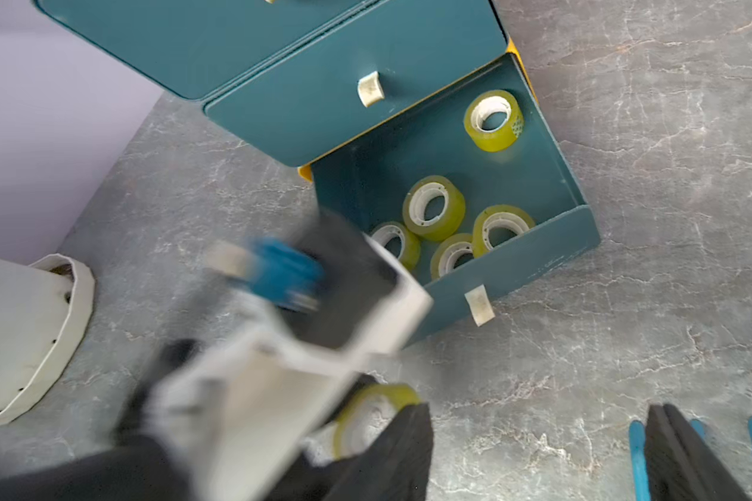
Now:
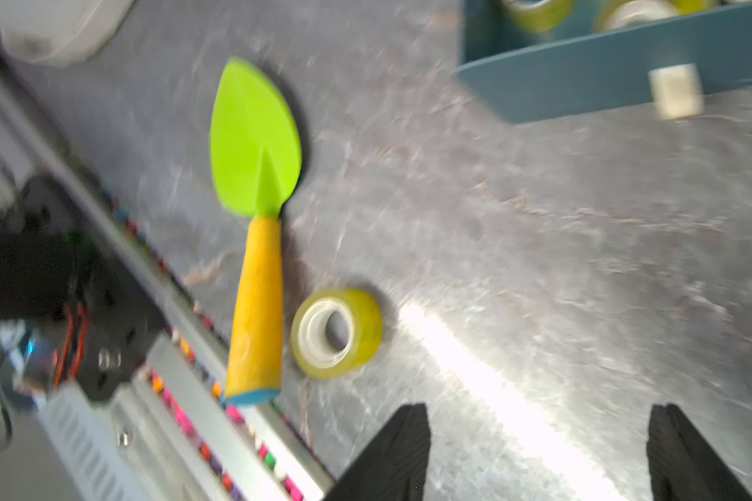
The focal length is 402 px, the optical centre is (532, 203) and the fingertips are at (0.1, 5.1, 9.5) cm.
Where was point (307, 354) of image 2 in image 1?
out of view
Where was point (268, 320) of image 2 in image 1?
out of view
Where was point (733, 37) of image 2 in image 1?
[506, 261]
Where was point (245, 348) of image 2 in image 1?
out of view
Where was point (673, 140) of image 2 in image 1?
[503, 329]
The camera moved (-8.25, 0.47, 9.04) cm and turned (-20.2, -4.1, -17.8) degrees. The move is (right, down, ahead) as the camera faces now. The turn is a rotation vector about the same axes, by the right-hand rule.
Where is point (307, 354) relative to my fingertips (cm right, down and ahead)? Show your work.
Same point in image 1: out of view, so can't triangulate
Depth ≈ 22.4 cm
Right of the camera ≈ -12.6 cm
Down from the camera ≈ 7.9 cm
Offset = (right, down, depth) - fingertips = (-12.6, 7.9, 22.4) - (0.1, 5.1, 9.5) = (-12.7, 2.8, 12.9) cm
Between the fingers? no
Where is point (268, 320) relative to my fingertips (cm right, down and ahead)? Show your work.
Same point in image 1: out of view, so can't triangulate
Depth ≈ 22.6 cm
Right of the camera ≈ -14.9 cm
Down from the camera ≈ 6.1 cm
Offset = (right, down, depth) - fingertips = (-14.9, 6.1, 22.6) - (0.1, 5.1, 9.5) = (-15.0, 1.0, 13.1) cm
Between the fingers? no
